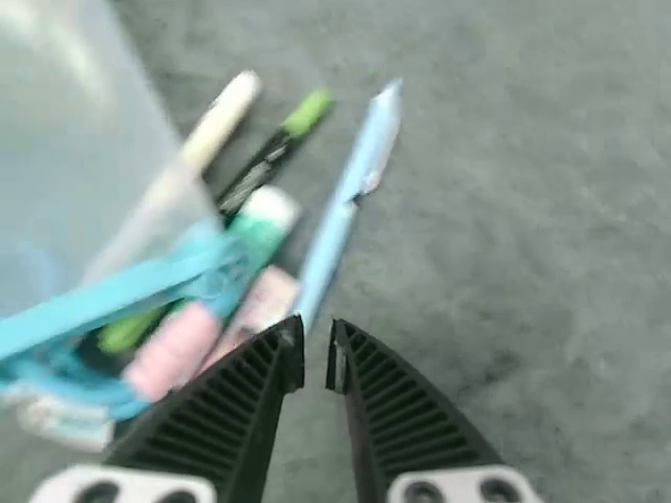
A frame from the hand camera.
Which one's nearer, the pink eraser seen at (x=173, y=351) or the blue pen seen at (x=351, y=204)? The pink eraser is the nearer one.
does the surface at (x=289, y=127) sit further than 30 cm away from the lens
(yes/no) No.
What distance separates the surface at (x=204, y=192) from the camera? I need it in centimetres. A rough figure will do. It's roughly 19 cm from the lens.
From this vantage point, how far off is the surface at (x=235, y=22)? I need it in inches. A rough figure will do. The camera is 9 in from the surface at (x=235, y=22).
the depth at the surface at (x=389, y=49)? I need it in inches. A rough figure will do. The depth is 9 in.
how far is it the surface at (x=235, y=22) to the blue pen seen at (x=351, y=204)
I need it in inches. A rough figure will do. Roughly 4 in in a straight line.
